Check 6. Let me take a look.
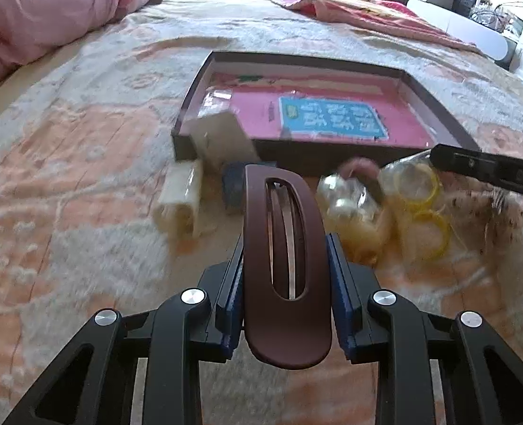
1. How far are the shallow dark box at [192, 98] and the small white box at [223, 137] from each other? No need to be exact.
12 cm
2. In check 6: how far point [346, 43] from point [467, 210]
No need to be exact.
55 cm
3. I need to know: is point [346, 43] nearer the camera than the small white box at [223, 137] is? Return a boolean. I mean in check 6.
False
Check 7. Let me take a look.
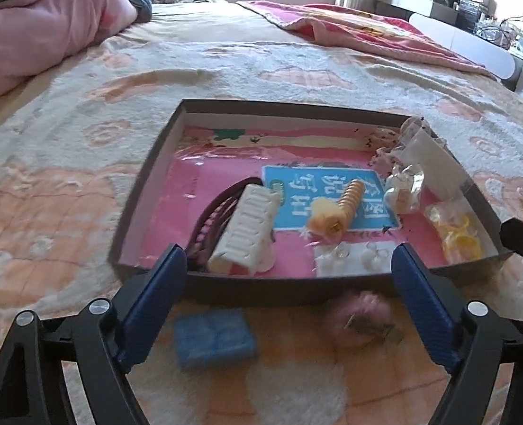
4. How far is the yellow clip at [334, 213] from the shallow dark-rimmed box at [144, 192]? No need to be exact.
15 cm
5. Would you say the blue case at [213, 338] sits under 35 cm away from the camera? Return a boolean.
True
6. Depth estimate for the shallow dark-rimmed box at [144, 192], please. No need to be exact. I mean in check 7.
22 cm
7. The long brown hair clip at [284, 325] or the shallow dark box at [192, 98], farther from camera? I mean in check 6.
The shallow dark box
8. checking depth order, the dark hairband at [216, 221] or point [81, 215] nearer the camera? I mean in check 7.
The dark hairband at [216, 221]
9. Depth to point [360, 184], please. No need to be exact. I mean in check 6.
20 cm
